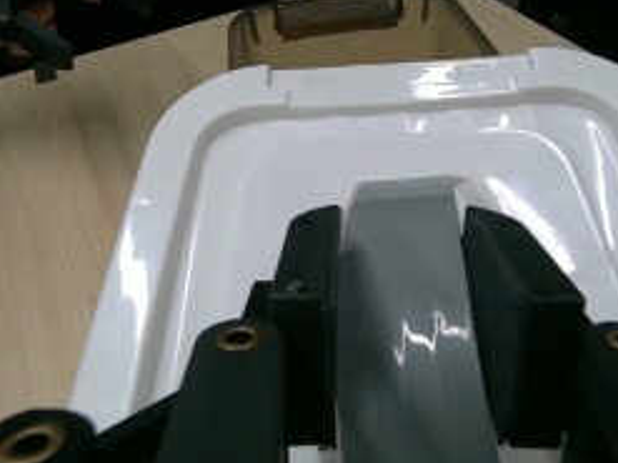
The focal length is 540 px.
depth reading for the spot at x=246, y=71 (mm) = 192
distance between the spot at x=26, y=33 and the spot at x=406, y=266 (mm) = 393
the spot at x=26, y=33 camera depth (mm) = 387
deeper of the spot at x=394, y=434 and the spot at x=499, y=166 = spot at x=499, y=166
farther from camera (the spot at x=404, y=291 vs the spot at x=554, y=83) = spot at x=554, y=83
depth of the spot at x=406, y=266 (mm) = 91
